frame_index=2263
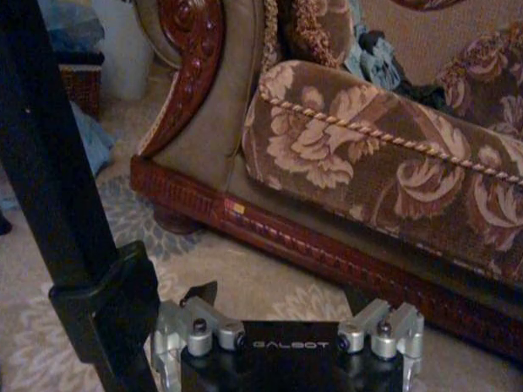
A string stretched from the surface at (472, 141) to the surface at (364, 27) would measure seventy-three centimetres.
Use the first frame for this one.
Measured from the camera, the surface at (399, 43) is one hundred twenty-seven centimetres away.
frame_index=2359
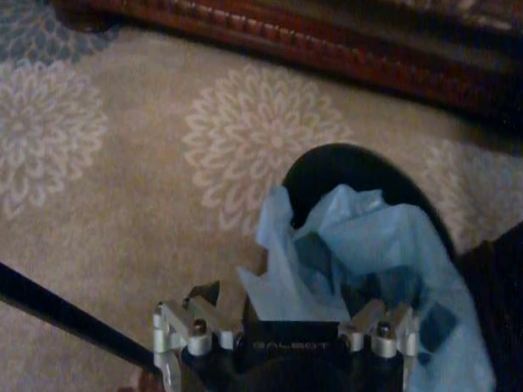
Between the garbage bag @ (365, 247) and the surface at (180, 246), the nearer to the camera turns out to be the garbage bag @ (365, 247).
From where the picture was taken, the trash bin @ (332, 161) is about thirty-eight centimetres away.
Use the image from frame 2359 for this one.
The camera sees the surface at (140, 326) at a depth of forty-six centimetres.
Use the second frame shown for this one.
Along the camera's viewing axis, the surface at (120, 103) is sixty-six centimetres out.
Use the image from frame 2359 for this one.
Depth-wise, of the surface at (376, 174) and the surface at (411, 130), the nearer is the surface at (376, 174).
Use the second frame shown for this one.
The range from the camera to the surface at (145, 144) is sixty-two centimetres.
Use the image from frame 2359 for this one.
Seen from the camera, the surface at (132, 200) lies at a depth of fifty-six centimetres.
